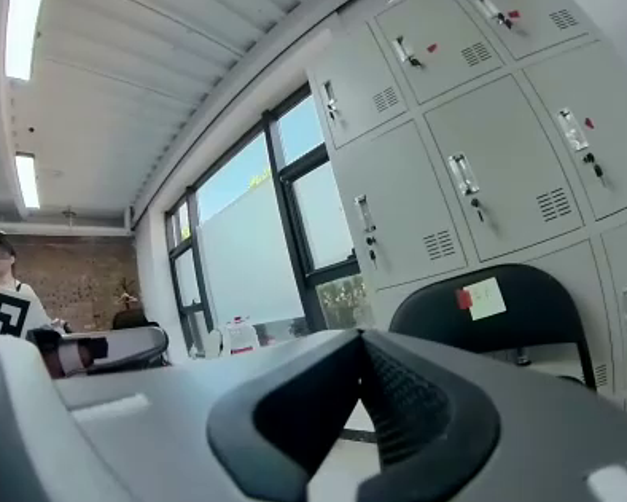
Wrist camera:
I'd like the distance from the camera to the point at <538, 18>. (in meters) Approximately 0.266 meters
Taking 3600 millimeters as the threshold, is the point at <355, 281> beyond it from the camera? No
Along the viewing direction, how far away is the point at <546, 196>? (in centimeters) Approximately 36.1 centimeters
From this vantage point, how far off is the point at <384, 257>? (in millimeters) Approximately 626 millimeters
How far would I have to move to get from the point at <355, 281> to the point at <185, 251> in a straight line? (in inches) Approximately 99.2 inches
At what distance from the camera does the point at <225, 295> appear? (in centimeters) Approximately 257.3 centimeters
